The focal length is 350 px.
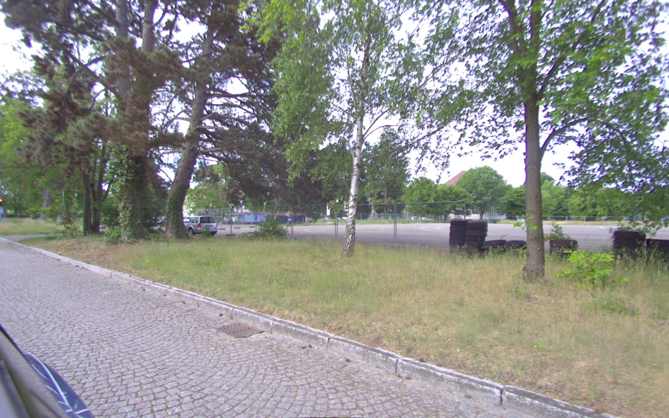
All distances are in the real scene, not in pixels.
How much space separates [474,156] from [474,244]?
481cm

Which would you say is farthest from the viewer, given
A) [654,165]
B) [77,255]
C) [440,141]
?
[77,255]

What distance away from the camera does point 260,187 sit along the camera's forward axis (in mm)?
22893

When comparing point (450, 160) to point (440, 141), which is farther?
point (440, 141)

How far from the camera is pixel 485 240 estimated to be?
37.2 ft

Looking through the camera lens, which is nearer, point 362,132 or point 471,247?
point 362,132

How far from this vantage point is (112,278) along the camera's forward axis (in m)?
8.94

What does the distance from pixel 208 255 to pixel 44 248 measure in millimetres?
11970

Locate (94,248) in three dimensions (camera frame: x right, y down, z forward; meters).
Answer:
(-9.28, 1.56, 13.75)

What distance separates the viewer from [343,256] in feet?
31.7

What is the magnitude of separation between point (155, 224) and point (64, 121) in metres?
10.9

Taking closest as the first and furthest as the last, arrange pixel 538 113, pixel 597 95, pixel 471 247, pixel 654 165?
pixel 597 95
pixel 538 113
pixel 654 165
pixel 471 247

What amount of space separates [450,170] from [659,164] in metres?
4.29

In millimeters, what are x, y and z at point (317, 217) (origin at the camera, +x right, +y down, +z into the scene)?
(-558, 453, 16679)

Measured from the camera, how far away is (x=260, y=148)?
13.2 meters

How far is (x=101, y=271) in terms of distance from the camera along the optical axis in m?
9.61

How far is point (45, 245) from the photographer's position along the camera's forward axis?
57.9 feet

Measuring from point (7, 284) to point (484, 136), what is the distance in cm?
1056

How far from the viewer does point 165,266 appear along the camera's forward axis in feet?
28.4

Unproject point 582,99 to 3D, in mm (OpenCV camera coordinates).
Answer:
(3121, -1302, 4294)

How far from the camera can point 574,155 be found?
7.18 meters

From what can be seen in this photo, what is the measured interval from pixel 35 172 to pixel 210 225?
1001 centimetres

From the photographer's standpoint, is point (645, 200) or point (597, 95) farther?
point (645, 200)
